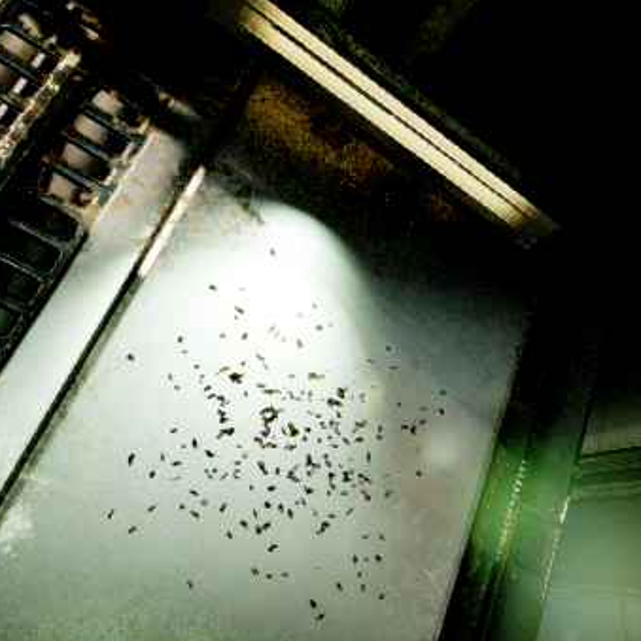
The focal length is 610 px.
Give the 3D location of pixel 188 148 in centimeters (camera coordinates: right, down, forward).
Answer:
(-47, -61, 245)

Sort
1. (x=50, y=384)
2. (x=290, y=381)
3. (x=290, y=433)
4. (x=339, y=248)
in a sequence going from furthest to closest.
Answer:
1. (x=339, y=248)
2. (x=290, y=381)
3. (x=290, y=433)
4. (x=50, y=384)

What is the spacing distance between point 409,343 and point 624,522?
26.4ft

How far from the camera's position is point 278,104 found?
2.70 m

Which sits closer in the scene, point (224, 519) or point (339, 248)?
point (224, 519)

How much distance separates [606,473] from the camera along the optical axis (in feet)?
20.1

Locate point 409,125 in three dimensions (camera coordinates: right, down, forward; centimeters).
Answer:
(40, -82, 274)

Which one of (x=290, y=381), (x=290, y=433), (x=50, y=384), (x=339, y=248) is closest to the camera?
(x=50, y=384)

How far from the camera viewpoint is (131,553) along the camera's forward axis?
194 cm

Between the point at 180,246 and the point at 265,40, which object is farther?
the point at 265,40

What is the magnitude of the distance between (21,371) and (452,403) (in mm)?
1599

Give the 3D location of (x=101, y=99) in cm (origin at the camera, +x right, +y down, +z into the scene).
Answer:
(-75, -75, 242)

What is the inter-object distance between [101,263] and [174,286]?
0.79 feet

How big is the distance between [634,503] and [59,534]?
813 centimetres

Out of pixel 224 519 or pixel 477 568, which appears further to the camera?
pixel 477 568

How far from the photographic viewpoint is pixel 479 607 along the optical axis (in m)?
2.30

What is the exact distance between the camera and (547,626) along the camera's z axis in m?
14.4

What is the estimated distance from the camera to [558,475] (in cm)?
266

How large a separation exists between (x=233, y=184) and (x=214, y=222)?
18cm

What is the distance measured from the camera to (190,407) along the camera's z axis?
7.09ft

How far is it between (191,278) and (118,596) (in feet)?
3.64

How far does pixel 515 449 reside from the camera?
261cm

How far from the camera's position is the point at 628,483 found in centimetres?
600
